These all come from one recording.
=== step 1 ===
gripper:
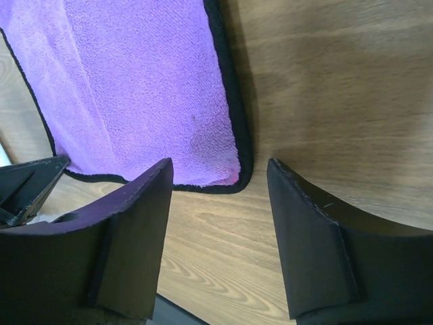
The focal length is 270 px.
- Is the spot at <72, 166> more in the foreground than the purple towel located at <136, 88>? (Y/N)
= N
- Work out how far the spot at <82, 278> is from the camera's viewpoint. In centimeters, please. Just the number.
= 5.9
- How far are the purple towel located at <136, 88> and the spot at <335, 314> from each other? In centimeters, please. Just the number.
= 18.2
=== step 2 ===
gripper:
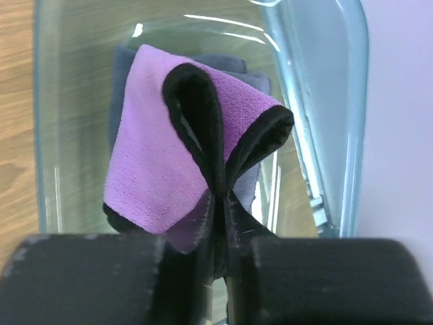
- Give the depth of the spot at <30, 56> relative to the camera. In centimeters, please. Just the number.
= 24.8
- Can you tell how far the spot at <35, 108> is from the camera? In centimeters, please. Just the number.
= 25.4
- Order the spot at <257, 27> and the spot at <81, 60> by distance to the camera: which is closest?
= spot at <81, 60>
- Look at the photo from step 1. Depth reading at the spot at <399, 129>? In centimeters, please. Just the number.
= 10.6
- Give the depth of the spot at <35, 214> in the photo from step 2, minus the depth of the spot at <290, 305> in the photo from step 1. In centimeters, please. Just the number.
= 15.6
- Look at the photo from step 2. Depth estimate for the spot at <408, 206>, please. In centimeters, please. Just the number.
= 29.8
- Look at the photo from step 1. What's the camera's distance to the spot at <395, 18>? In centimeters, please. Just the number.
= 9.3
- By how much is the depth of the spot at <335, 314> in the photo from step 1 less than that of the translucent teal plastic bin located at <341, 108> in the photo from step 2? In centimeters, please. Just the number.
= 25.2
